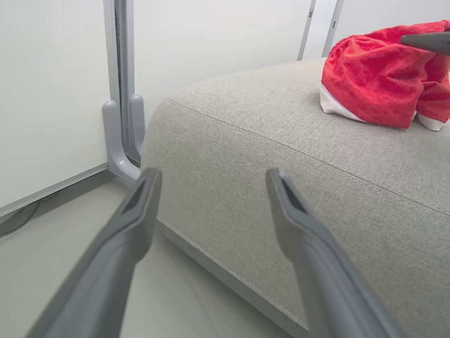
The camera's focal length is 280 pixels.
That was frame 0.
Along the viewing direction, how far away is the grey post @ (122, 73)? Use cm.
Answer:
approx. 65.1 cm
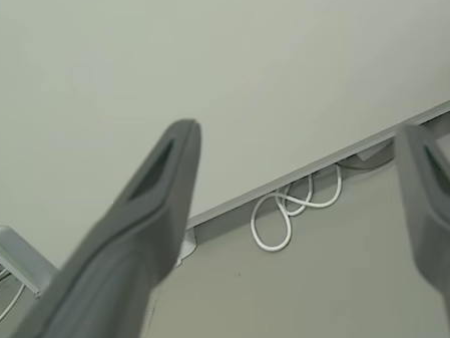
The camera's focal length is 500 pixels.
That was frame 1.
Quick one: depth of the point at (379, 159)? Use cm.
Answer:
approx. 89.4 cm
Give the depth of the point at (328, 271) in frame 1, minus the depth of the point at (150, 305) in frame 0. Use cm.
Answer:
29.0 cm
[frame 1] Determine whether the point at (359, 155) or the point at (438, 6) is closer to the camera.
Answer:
the point at (438, 6)
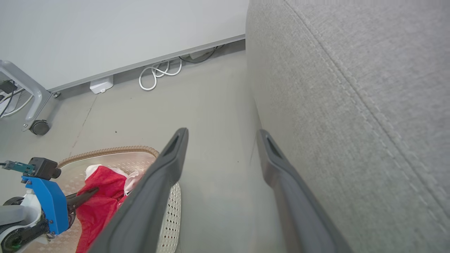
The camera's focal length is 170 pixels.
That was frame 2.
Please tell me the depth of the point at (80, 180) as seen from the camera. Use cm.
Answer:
approx. 40.0 cm
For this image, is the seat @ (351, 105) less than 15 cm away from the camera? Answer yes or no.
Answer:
yes
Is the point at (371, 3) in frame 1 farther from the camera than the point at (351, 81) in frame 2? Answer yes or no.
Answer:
yes
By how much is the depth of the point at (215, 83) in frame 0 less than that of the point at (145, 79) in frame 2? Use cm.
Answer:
28.7 cm
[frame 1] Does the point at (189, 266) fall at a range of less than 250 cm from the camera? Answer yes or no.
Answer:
yes
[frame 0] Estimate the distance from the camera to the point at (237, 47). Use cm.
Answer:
approx. 97.4 cm
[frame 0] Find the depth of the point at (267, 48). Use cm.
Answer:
approx. 115.5 cm
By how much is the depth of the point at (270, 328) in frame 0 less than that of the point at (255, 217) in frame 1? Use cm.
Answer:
50.8 cm
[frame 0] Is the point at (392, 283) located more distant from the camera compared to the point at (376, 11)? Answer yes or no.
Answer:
no
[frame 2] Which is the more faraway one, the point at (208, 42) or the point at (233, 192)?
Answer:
the point at (208, 42)
